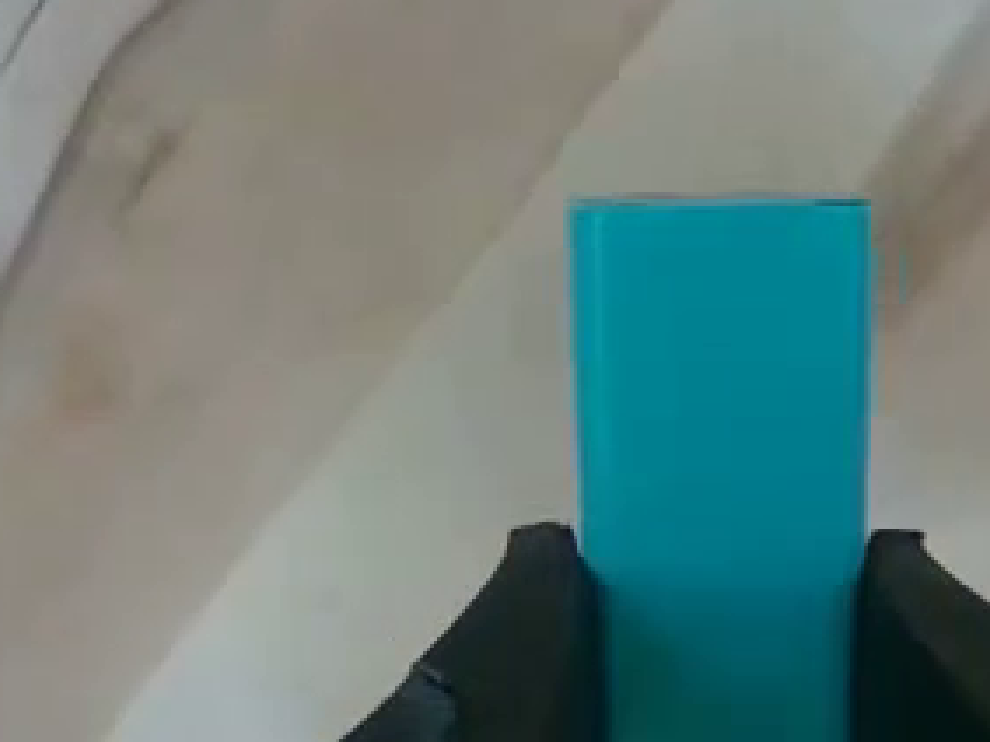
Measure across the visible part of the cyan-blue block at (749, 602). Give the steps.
Real size ≈ 2.1 cm
Edge pixels: (603, 602), (851, 602)
Size in pixels = 851 − 603 = 248 px
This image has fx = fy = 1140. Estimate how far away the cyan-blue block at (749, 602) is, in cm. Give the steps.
Distance = focal length × real size ÷ size in pixels = 1140 × 2.1 ÷ 248 = 9.7 cm
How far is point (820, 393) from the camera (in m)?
0.093
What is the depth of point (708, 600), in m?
0.094
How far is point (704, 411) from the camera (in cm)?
9.2
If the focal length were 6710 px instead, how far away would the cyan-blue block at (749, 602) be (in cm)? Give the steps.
Distance = focal length × real size ÷ size in pixels = 6710 × 2.1 ÷ 248 = 56.8 cm
